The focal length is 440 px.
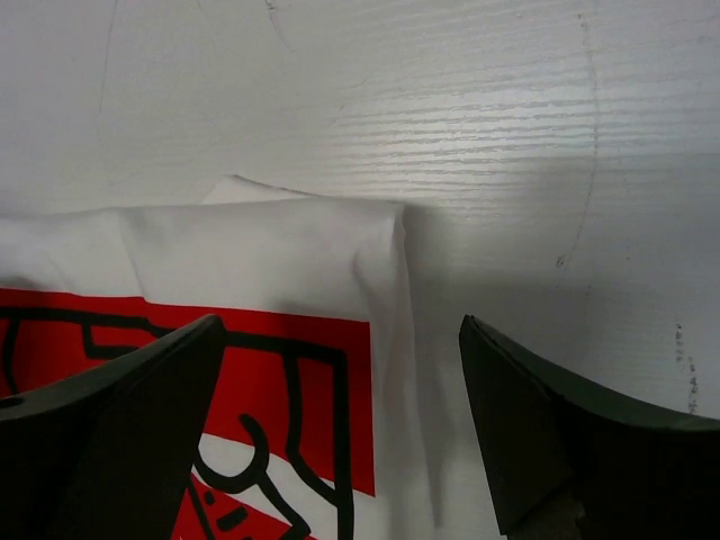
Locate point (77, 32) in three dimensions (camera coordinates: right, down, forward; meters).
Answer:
(-0.154, -0.133, 0.237)

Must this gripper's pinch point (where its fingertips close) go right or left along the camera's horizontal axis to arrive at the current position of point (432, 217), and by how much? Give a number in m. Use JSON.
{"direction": "right", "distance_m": 0.037}

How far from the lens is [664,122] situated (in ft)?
0.492

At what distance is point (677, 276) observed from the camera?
158 millimetres

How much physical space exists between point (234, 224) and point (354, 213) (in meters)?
0.056

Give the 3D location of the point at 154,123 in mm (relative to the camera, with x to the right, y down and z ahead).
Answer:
(-108, -81, 230)

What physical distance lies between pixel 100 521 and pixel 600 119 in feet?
0.607

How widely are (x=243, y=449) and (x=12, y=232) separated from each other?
187mm

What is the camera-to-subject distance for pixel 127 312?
0.730ft

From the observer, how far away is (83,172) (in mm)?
256

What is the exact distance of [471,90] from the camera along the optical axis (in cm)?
17.1

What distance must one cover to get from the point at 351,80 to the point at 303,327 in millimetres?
106

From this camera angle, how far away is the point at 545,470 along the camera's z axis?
0.271ft

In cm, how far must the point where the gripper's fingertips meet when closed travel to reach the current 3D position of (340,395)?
3.3

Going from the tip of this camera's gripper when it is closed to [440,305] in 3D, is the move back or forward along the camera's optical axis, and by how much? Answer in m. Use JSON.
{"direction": "forward", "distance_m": 0.044}

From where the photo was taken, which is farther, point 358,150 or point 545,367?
point 358,150

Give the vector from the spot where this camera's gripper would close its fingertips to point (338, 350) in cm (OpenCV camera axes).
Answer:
(-0.2, 1.1, 1.5)

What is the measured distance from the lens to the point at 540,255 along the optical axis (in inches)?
6.85

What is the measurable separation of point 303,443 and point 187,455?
64 mm

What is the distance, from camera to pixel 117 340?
229 mm

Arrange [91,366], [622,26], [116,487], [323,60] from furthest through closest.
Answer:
[91,366] > [323,60] > [622,26] > [116,487]

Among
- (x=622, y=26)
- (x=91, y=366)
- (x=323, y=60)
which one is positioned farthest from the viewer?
(x=91, y=366)

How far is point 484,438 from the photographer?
4.84 inches

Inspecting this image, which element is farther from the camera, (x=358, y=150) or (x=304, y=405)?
(x=358, y=150)

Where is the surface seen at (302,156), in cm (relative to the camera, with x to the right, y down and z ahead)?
(-2.7, -5.5, 20.3)

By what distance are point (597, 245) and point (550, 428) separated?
0.109 m
